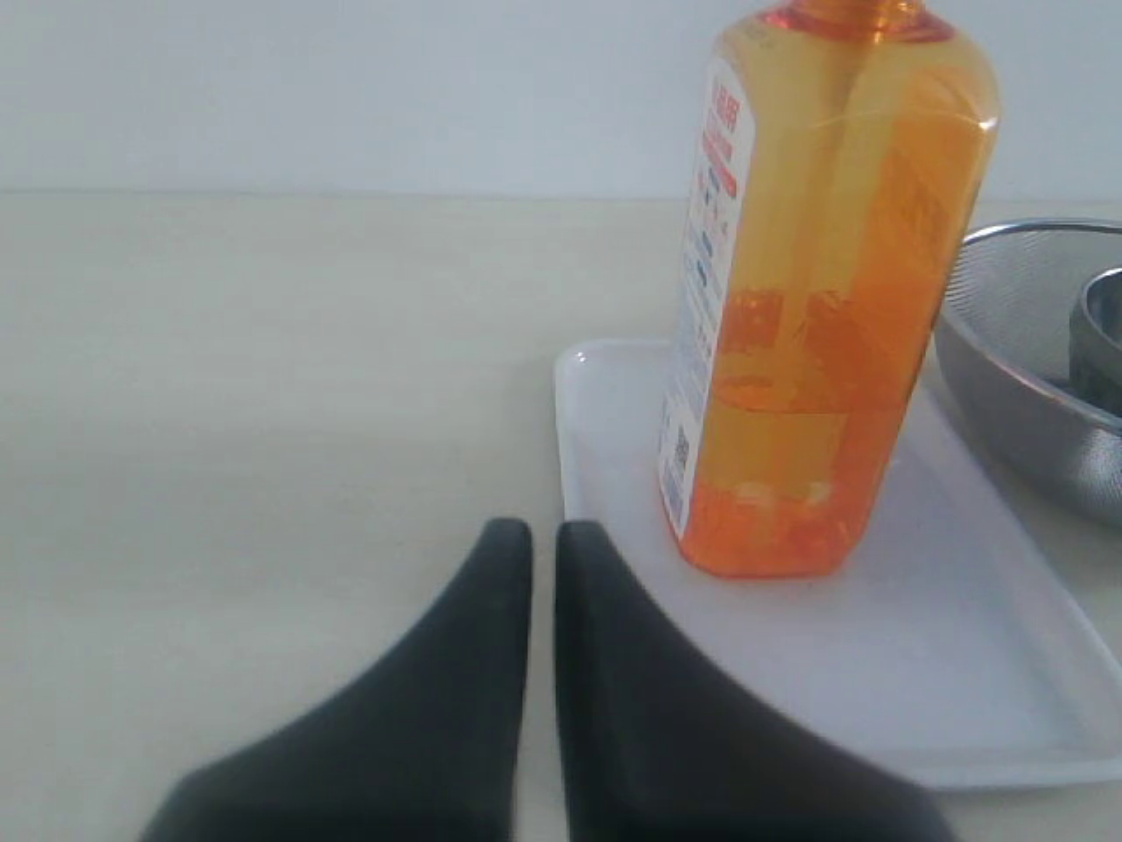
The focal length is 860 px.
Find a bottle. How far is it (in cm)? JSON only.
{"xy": [851, 127], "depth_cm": 24.9}
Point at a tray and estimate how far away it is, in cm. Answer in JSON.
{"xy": [944, 658], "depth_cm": 32.8}
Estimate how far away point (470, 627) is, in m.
0.085
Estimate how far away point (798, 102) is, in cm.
25.0
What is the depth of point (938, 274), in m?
0.275
